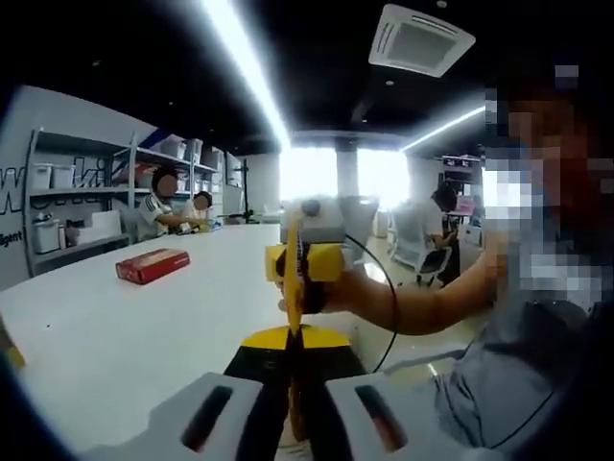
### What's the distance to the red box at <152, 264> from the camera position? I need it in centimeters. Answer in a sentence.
The estimated depth of the red box at <152, 264> from the camera is 48 cm.

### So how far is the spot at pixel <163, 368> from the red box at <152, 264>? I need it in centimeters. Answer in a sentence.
The red box at <152, 264> lies at a distance from the spot at pixel <163, 368> of about 41 cm.

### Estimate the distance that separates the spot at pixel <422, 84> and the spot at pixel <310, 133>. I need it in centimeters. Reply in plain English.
Straight-line distance, the spot at pixel <422, 84> to the spot at pixel <310, 133>: 297 cm.

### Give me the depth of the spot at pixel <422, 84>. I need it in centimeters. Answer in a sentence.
The depth at the spot at pixel <422, 84> is 205 cm.

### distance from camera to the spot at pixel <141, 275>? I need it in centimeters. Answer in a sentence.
Along the camera's viewing axis, the spot at pixel <141, 275> is 43 cm out.

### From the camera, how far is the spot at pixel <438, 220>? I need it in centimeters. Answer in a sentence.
The spot at pixel <438, 220> has a depth from the camera of 151 cm.

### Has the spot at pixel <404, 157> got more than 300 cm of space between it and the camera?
Yes.

